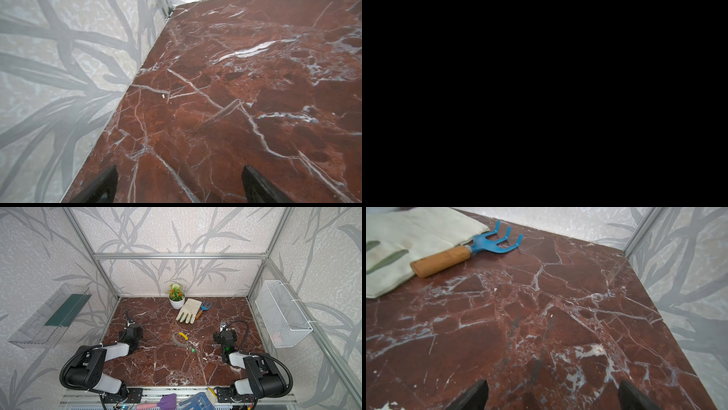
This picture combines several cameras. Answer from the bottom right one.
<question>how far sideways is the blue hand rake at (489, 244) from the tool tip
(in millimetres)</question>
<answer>123 mm left</answer>
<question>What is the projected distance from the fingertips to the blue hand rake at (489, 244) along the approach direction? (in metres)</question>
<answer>0.241 m</answer>
